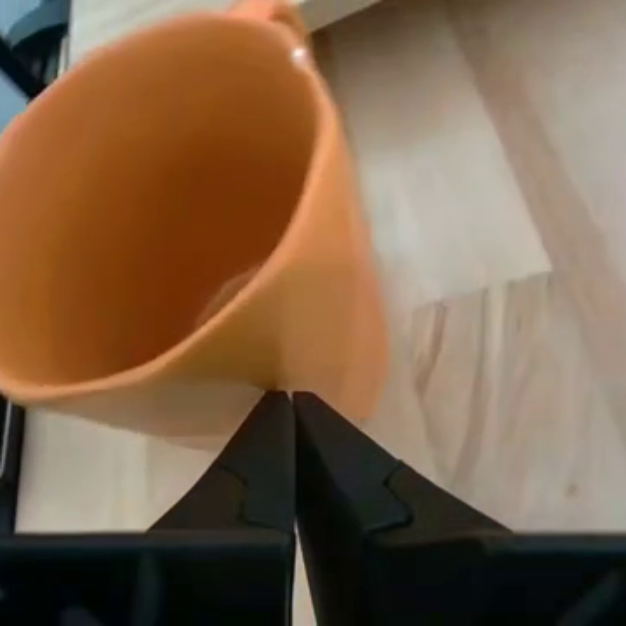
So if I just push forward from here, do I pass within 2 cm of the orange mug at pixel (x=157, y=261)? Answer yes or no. no
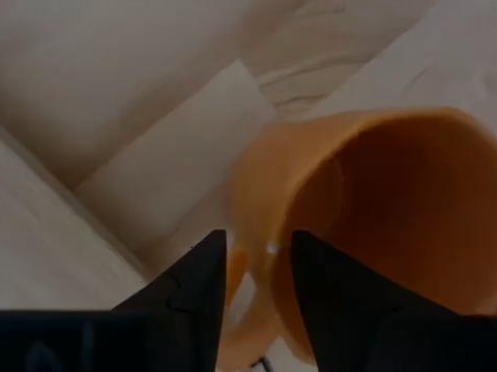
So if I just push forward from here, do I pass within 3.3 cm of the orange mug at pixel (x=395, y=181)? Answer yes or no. no
